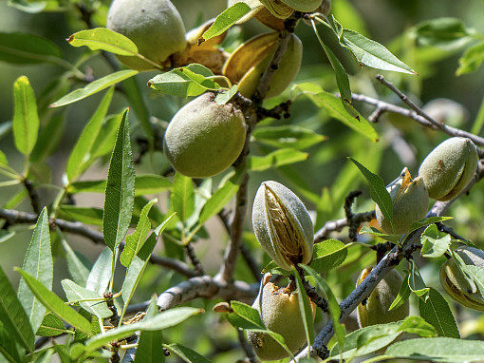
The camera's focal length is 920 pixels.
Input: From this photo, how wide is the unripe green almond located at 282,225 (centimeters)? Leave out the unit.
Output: 2.4
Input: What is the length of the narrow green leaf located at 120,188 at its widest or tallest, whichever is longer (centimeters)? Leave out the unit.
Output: 5.8
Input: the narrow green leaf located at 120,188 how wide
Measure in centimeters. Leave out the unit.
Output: 1.2
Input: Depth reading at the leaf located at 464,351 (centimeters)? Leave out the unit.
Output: 33.1
